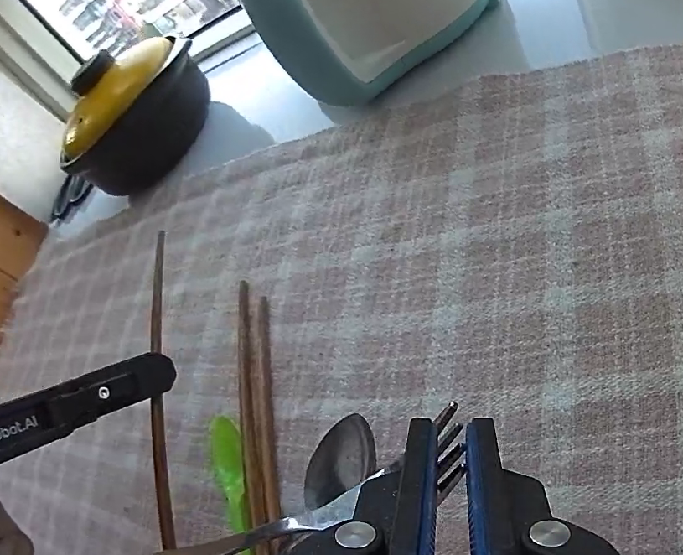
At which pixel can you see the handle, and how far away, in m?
(261, 536), 0.188 m

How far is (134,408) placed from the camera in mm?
304

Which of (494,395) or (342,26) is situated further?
(342,26)

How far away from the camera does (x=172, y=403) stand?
28.4 cm

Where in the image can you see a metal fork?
(449, 456)

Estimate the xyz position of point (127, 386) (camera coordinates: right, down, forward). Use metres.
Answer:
(-0.094, 0.045, 0.207)

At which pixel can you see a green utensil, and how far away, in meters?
[229, 469], 0.226 meters

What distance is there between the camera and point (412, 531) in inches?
3.14

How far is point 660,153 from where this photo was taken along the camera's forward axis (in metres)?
0.191

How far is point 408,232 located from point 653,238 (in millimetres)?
114

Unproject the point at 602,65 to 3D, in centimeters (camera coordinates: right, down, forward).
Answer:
(13.5, -11.8, 23.6)

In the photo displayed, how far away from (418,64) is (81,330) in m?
0.337

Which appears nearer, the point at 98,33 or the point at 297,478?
the point at 297,478

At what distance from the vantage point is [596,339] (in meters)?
0.170

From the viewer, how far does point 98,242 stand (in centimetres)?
46.6

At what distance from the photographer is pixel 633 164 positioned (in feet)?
0.644

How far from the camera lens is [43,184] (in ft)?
2.020

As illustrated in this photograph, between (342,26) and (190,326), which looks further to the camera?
(190,326)

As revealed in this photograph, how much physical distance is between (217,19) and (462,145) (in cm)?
45.6
